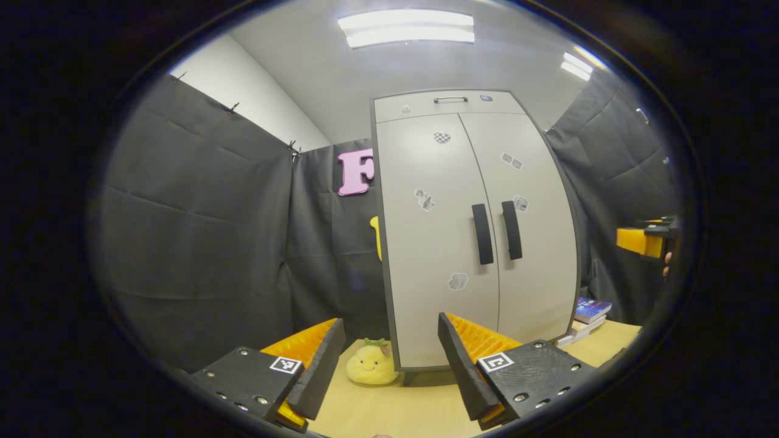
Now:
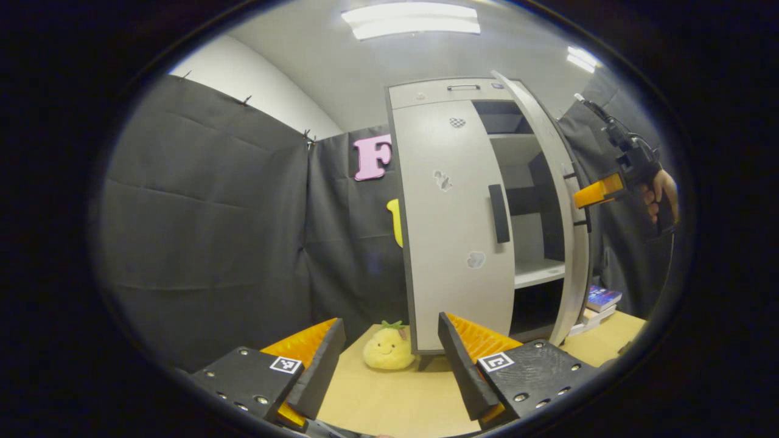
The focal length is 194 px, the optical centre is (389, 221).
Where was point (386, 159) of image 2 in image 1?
[370, 174]
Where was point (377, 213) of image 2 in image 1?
[359, 229]
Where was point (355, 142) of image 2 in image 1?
[340, 155]
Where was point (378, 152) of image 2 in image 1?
[362, 166]
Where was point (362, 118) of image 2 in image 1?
[349, 129]
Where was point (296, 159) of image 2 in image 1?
[280, 171]
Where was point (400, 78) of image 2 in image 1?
[388, 89]
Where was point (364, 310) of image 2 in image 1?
[347, 326]
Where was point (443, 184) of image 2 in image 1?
[425, 203]
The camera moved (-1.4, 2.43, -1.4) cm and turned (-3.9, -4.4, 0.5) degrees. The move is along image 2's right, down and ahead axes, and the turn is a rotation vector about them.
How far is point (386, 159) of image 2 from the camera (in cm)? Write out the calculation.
Same point in image 1: (370, 174)
Lens distortion: too large to triangulate
Depth by eye ≈ 116.5 cm
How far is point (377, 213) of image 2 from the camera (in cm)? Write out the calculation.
Same point in image 1: (359, 229)
Lens distortion: small
Without the rotation = (359, 229) rotated by (3.9, 4.4, -0.5) degrees = (374, 216)
Shift in x = 374 − 377 = -3 px, too small to triangulate
Depth by eye ≈ 113.1 cm
